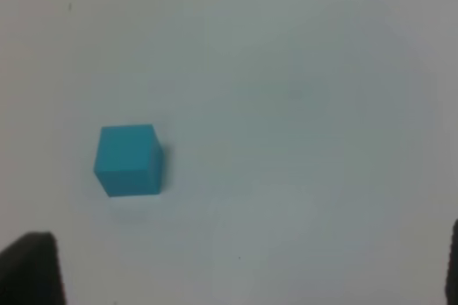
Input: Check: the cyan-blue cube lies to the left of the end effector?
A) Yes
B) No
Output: A
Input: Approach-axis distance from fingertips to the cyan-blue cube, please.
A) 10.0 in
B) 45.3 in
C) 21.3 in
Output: A
